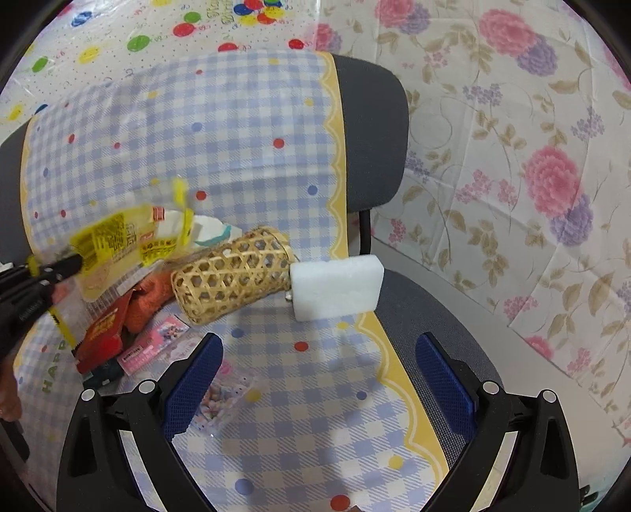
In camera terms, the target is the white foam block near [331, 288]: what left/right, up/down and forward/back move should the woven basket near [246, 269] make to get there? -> right 92 mm / down 21 mm / forward 10 mm
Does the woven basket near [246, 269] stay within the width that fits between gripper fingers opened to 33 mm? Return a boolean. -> false
